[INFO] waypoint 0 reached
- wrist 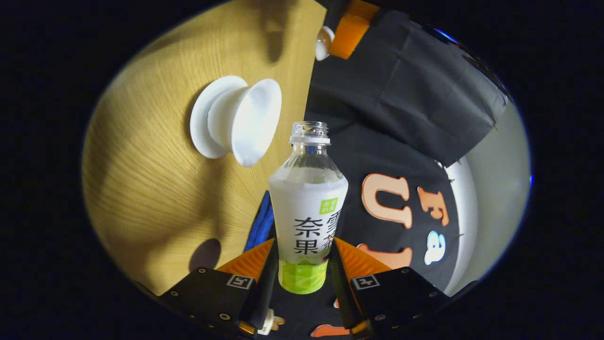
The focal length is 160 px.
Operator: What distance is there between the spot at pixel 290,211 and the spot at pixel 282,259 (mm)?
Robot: 59 mm
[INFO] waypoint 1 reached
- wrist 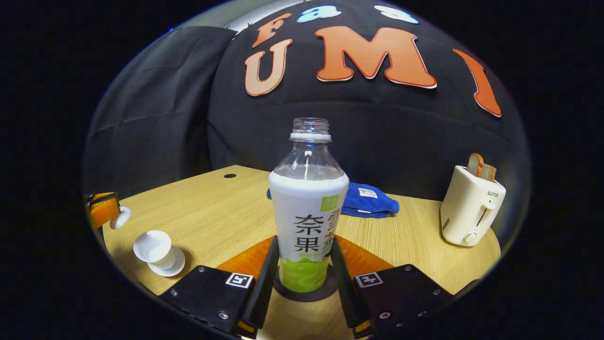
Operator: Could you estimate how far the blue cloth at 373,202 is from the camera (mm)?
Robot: 317 mm
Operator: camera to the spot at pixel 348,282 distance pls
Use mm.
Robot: 64 mm
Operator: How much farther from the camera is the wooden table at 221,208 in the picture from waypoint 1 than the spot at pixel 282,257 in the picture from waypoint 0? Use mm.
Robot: 204 mm
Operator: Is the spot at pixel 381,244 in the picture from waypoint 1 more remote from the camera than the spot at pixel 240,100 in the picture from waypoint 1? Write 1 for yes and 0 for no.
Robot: 0
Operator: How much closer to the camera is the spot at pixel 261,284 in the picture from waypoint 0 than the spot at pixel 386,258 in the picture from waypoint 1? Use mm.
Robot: 112 mm
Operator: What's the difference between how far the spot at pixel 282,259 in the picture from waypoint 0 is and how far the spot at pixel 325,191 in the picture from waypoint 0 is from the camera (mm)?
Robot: 25 mm
